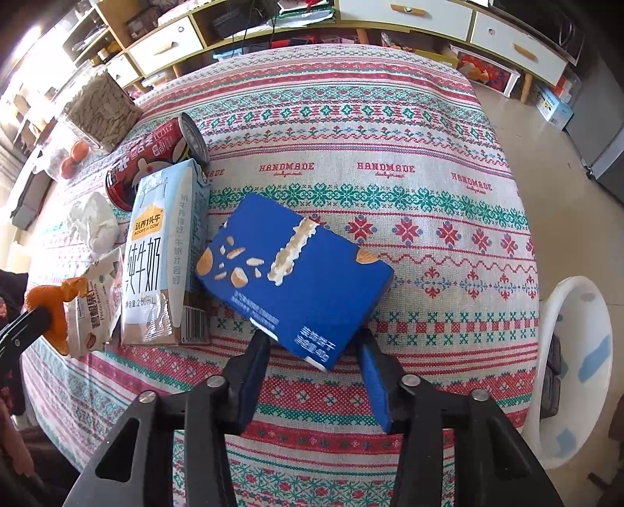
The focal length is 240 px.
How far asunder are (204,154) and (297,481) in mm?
240

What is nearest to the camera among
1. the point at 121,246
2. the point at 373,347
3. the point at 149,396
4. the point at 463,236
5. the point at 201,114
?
the point at 149,396

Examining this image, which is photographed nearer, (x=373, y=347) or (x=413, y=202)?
(x=373, y=347)

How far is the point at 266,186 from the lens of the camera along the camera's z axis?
0.16m

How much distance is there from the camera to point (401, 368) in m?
0.09

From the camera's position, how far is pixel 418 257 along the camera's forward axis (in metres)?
0.13

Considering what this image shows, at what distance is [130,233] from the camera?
0.390 feet

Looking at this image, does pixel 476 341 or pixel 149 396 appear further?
pixel 476 341

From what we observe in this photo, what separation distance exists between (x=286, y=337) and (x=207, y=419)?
0.172ft

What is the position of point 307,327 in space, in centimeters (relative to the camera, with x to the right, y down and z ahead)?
(-0.3, 2.3, 10.4)

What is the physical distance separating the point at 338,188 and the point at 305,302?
8.2 cm

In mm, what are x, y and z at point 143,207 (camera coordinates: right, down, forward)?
(-110, -44, 123)

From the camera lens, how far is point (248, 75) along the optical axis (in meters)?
0.21

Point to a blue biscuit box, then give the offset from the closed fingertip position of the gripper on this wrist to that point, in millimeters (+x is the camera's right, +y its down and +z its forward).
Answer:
(296, 280), offset (-9, -34, -19)

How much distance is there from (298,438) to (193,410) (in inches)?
3.01

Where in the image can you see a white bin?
(581, 351)

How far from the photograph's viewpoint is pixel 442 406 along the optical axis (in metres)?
0.06

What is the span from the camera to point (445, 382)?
11.0 centimetres

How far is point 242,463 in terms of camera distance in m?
0.11
